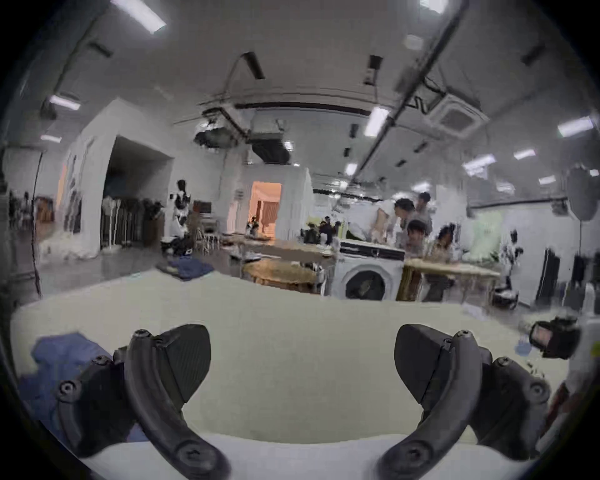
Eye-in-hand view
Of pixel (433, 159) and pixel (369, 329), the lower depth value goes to pixel (369, 329).
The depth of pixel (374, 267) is 1.33 metres.
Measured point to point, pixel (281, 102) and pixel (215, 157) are 3.25 metres apart.
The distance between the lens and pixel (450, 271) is 1.26 metres.
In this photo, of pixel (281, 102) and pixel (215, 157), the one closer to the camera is pixel (281, 102).
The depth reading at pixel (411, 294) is 1.98 metres.
